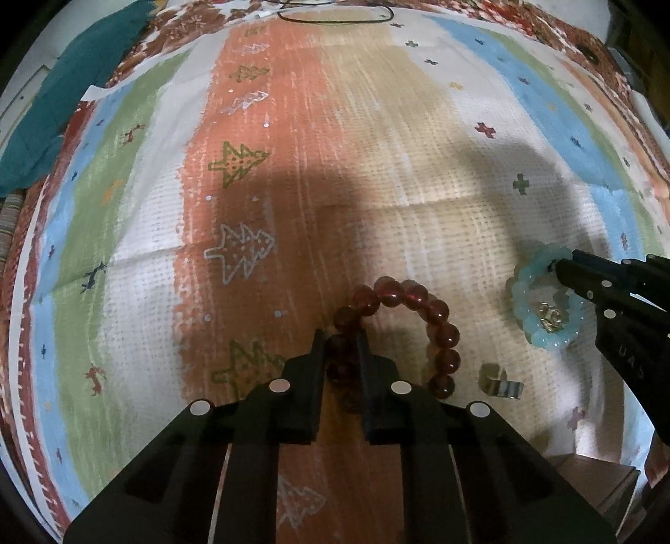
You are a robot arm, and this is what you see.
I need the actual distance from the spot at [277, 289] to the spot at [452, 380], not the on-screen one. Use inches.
4 in
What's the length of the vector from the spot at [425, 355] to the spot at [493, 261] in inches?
3 in
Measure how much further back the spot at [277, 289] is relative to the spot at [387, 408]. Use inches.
2 in
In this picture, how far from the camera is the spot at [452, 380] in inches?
4 in
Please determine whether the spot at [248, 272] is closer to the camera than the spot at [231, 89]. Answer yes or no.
yes
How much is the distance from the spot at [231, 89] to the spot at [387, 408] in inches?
10 in
